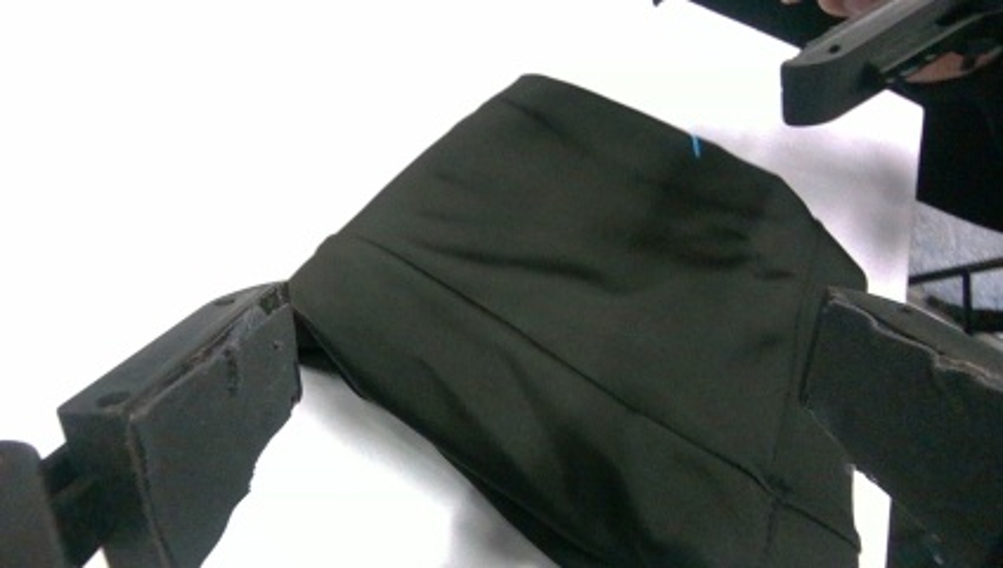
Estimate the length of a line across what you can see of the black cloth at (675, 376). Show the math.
Actual span ≈ 20.7 cm
Opposite edges: (420, 158), (853, 528)
Span in pixels = √((853 − 420)² + (528 − 158)²) = 570 px
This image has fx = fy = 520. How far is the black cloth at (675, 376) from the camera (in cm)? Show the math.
Depth = focal length × actual span ÷ span in pixels = 520 × 20.7 ÷ 570 = 18.9 cm
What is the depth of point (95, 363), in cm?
16.6
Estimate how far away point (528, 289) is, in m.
0.185
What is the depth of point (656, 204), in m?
0.230
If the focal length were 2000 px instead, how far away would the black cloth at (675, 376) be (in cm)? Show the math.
Depth = focal length × actual span ÷ span in pixels = 2000 × 20.7 ÷ 570 = 72.6 cm
